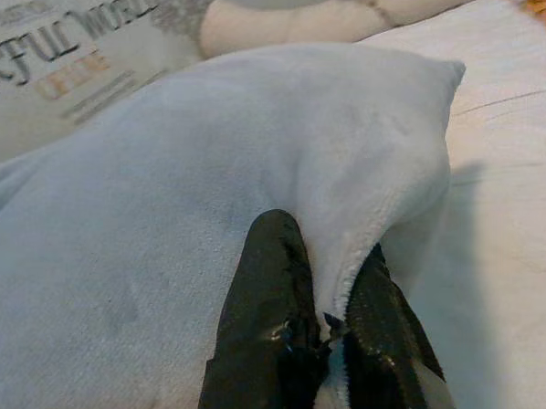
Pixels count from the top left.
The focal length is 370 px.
What distance separates the point at column 19, row 53 from the camera?
a) 625 mm
b) 361 mm
Answer:
a
i need the depth for the point at column 485, row 96
a) 2159 mm
b) 1011 mm
c) 473 mm
d) 4613 mm
Answer:
c
hey which is further back, the point at column 176, row 208 or the point at column 307, row 92
a) the point at column 307, row 92
b) the point at column 176, row 208
Answer:
a
Say which is more distant from the camera: the point at column 118, row 233 or the point at column 380, row 196.
a) the point at column 118, row 233
b) the point at column 380, row 196
Answer:
a
Camera-to-point at column 288, row 121 range?
a) 196 mm
b) 120 mm
Answer:
b
Measure how far the point at column 307, row 92 and the point at column 485, row 96 are from each other.
a) 49 mm
b) 213 mm
c) 102 mm
d) 444 mm
Answer:
d
What is the distance between the point at column 19, row 53 and the point at column 118, row 233, measured point to point?
a) 699 mm
b) 225 mm
c) 397 mm
Answer:
a
